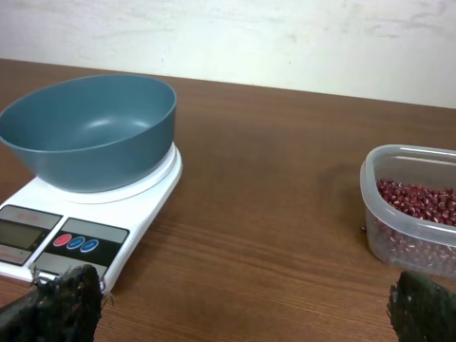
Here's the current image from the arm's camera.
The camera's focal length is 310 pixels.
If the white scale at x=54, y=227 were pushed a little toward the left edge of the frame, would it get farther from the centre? yes
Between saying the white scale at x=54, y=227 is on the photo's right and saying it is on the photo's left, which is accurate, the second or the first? the second
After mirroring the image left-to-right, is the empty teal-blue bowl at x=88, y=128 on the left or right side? right
